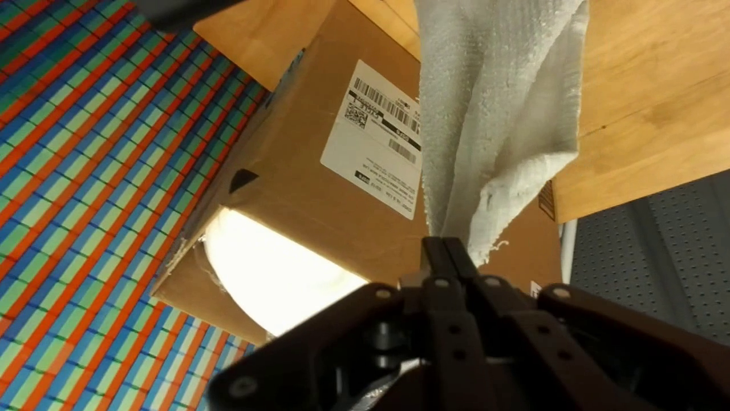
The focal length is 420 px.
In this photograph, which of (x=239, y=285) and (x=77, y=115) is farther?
(x=77, y=115)

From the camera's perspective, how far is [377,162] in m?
0.391

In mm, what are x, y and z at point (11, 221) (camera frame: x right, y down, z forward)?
(-502, 19, 593)

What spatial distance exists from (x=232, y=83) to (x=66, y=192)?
0.403 metres

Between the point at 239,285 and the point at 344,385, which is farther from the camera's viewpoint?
the point at 239,285

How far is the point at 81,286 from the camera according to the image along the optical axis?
2.049ft

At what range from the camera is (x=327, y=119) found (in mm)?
379

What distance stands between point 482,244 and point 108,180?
0.708 metres

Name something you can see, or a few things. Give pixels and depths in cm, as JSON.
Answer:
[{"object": "towel", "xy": [497, 97], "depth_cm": 17.4}]

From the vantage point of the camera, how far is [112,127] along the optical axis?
0.723 meters

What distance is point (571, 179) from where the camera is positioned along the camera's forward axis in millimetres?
619

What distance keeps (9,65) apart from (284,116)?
1.921 ft

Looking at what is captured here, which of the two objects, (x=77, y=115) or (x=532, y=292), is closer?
(x=532, y=292)

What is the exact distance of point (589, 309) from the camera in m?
0.112

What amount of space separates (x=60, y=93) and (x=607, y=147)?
2.752 feet

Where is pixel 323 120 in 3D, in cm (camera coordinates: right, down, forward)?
(-3.9, -7.9, 37.5)

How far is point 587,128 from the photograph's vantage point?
0.543 metres

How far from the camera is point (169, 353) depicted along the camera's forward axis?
67.5cm
